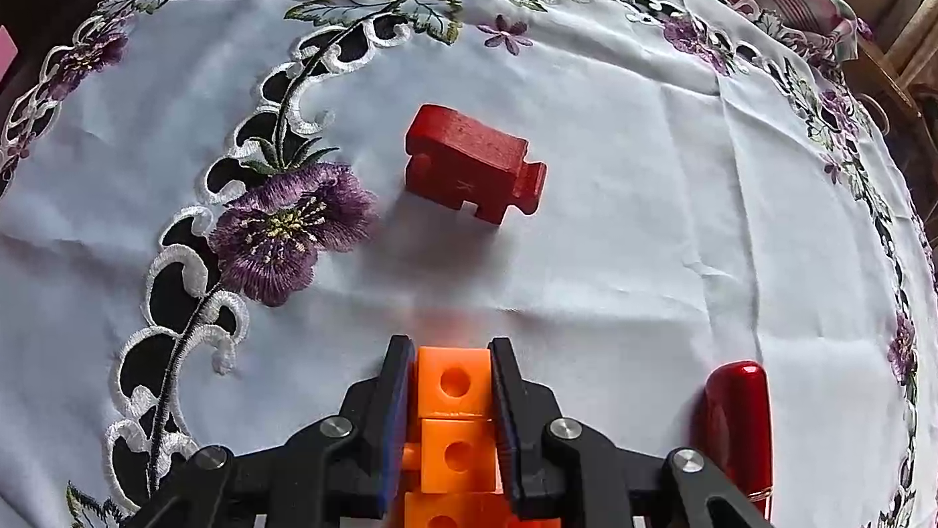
> In the image, should the red cylinder at pixel (736, 435) move up or down to reach the red wooden block at pixel (472, 167)? Return JSON.
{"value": "up"}
> To reach the red cylinder at pixel (736, 435), which way would the red wooden block at pixel (472, 167) need to slide across the image, right or left? Return JSON.
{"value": "right"}
